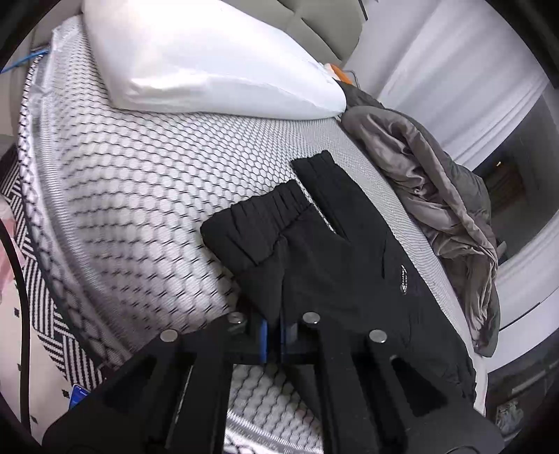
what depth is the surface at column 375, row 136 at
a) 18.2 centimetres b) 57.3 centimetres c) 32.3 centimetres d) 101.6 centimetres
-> b)
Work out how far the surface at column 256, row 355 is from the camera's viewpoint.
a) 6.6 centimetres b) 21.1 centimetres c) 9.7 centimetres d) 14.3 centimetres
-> a)
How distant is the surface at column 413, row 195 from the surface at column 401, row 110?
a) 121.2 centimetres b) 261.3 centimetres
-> a)
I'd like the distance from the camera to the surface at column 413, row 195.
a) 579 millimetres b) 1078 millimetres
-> a)
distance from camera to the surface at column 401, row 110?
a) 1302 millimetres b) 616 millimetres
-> a)
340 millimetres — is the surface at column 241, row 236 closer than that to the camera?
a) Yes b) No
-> a)
